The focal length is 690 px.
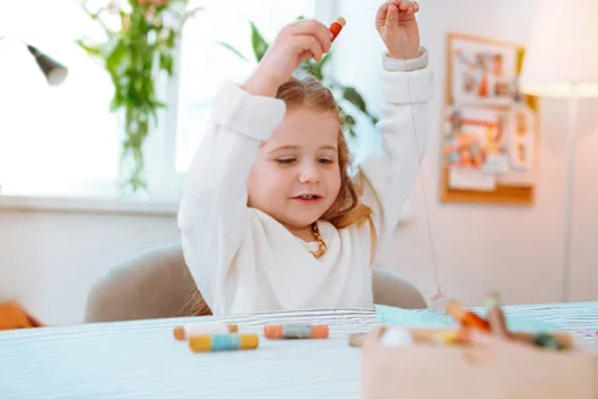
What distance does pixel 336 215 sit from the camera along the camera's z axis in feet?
3.95

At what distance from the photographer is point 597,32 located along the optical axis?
2302mm

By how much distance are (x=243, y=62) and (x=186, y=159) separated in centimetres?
41

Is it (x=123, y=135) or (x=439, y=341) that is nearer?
(x=439, y=341)

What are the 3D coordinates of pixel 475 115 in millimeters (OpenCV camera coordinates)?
(635, -301, 2483)

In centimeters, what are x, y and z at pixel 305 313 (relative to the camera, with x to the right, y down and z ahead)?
(1, 13, 77)

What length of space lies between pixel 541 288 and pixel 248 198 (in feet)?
6.10

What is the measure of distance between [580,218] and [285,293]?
2.04 meters

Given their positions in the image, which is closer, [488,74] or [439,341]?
[439,341]

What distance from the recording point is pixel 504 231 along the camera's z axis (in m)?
2.59

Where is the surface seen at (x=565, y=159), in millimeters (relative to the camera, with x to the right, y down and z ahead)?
(1046, -156, 2696)

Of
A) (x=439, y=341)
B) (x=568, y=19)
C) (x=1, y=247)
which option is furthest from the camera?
(x=568, y=19)

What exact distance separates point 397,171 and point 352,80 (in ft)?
4.48

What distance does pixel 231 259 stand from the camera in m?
1.04

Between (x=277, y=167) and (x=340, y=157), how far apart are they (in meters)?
0.21

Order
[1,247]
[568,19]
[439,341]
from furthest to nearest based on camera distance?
[568,19], [1,247], [439,341]

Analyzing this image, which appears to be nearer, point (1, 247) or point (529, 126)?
point (1, 247)

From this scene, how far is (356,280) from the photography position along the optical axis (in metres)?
1.10

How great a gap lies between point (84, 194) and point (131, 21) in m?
0.56

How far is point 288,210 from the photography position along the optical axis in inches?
43.9

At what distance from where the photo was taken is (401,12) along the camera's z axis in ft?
3.51

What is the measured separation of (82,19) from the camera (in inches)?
86.6

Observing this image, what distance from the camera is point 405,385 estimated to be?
0.44m
